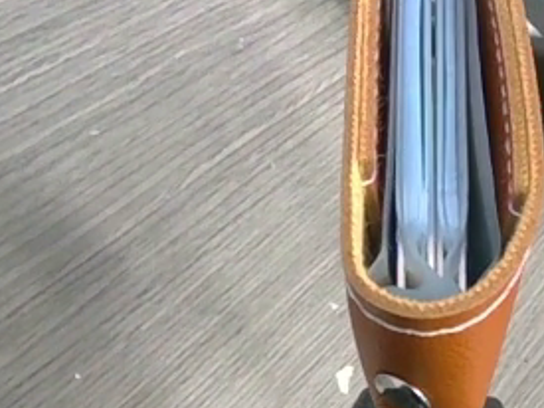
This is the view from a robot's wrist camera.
farther from camera (the spot at pixel (242, 137) vs the spot at pixel (52, 195)) - the spot at pixel (242, 137)
closer to viewer the spot at pixel (14, 282) vs the spot at pixel (329, 256) - the spot at pixel (14, 282)
the spot at pixel (503, 141) camera distance - 91 millimetres
direct distance the spot at pixel (188, 393)–the spot at pixel (234, 46) - 131 millimetres
depth to the spot at pixel (234, 46) - 333 millimetres
